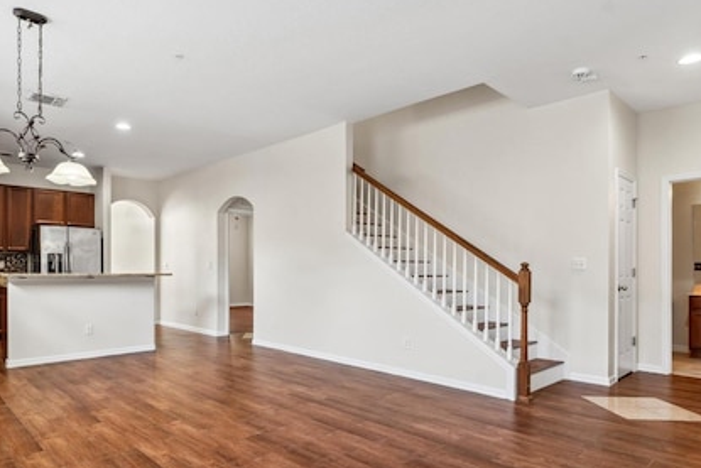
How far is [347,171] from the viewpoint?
581 centimetres

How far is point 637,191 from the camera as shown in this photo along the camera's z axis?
5.74m

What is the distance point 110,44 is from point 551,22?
3.19 metres

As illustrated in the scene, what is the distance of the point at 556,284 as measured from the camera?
5225mm

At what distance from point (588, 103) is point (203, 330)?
6186 millimetres

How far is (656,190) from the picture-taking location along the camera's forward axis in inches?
223

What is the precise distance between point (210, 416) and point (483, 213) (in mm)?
3810

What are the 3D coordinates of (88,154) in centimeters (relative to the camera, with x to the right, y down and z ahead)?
(-401, -121, 673)

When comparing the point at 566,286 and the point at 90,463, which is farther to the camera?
the point at 566,286

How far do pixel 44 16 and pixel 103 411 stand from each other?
2.92m

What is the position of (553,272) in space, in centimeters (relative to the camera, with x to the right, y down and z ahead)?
(206, 42, 526)

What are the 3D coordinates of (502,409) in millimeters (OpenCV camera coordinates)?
(1198, 1435, 3965)

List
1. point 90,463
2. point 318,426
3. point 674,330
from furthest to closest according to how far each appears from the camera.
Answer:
point 674,330 → point 318,426 → point 90,463

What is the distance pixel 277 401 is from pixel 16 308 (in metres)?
3.29

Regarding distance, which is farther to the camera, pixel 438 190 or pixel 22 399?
pixel 438 190

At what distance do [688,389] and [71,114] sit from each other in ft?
22.5

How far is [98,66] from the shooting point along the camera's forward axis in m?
3.83

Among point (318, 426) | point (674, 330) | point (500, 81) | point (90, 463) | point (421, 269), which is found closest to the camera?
point (90, 463)

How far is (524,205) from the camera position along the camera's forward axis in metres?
5.45

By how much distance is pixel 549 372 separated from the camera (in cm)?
481

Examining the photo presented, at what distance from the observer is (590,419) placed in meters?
3.79

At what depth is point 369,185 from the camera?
593cm
